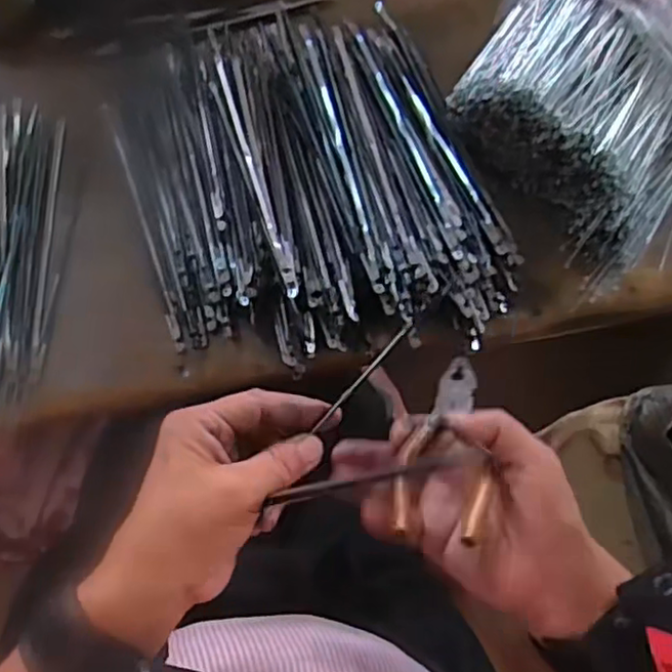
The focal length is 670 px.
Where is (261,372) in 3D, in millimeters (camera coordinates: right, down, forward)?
(-53, 27, 467)

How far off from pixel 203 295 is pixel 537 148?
24.5cm

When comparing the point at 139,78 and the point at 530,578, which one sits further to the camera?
the point at 139,78

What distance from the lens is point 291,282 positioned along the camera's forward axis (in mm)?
429

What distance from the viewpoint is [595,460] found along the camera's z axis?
0.629 metres

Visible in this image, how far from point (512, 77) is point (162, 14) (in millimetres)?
260

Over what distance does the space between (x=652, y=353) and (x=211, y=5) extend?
3.227 ft

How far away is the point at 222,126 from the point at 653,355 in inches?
38.58

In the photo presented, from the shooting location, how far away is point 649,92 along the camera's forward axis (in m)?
0.477

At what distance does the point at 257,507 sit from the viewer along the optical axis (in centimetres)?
30.7

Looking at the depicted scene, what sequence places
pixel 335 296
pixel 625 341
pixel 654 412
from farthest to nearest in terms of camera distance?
pixel 625 341
pixel 654 412
pixel 335 296

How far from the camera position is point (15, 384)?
44.0 cm

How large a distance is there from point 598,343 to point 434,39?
86.6 centimetres

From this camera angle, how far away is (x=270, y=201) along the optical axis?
46.1 cm

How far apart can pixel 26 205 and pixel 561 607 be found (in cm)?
42.5

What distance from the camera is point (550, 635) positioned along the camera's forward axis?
34.2 cm

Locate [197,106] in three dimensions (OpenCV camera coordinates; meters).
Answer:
(-0.100, -0.161, 0.496)

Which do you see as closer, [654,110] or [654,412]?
[654,110]

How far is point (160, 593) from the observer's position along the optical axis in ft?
0.924

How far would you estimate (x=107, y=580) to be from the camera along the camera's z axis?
283 mm

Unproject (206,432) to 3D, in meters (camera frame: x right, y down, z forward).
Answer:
(-0.062, 0.046, 0.310)

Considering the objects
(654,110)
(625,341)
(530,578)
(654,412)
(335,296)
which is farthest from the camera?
(625,341)

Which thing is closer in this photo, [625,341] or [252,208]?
[252,208]
